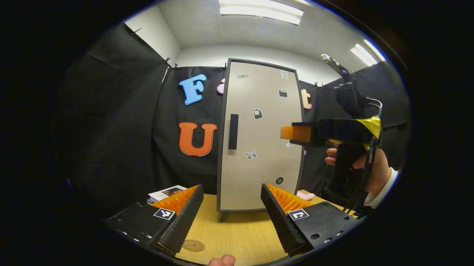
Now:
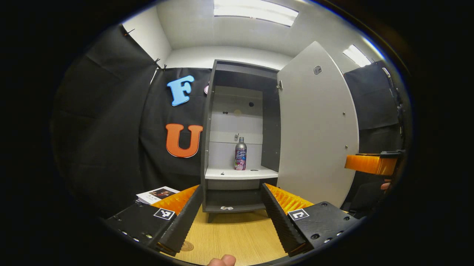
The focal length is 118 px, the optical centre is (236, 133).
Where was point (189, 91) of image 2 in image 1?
[201, 89]
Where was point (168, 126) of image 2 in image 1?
[181, 125]
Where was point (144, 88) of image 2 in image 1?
[155, 87]
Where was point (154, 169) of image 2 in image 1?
[166, 168]
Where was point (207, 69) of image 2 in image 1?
[219, 68]
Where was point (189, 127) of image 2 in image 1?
[203, 125]
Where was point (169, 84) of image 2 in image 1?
[180, 83]
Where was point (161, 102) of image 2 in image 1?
[173, 101]
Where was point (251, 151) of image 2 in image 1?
hidden
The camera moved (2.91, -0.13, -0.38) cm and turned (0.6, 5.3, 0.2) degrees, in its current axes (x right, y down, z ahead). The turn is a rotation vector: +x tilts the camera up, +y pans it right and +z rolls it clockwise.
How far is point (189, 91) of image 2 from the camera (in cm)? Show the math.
Same point in image 1: (201, 89)
Lens distortion: too large to triangulate
Depth by eye ~ 94.0 cm
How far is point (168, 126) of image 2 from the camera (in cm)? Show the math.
Same point in image 1: (181, 125)
Lens distortion: too large to triangulate
Depth by eye ~ 81.5 cm
